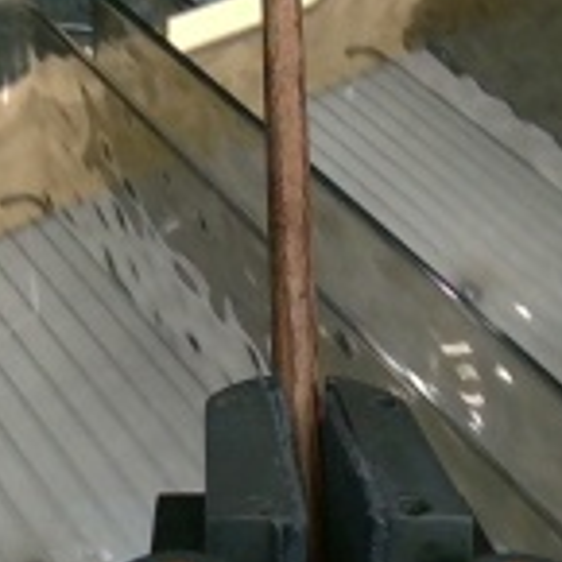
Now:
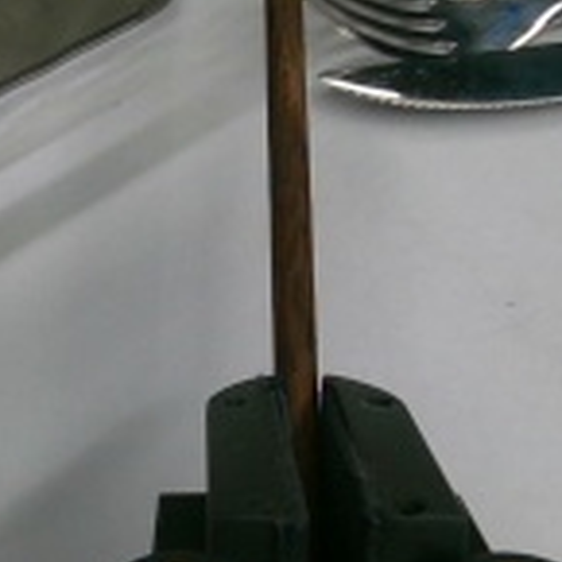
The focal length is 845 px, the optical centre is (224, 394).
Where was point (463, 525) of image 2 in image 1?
on the gripper
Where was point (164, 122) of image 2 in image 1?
out of view
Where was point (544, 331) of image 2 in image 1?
out of view
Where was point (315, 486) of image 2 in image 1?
on the gripper
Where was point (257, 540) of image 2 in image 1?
on the gripper
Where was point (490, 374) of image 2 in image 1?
out of view
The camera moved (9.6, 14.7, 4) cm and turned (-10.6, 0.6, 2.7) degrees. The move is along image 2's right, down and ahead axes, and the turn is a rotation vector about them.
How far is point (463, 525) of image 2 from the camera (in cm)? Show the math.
In image 1: it moves with the camera, so can't triangulate
Depth ≈ 7.5 cm
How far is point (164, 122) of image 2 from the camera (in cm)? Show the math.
In image 1: out of view, so can't triangulate
Depth ≈ 17.0 cm
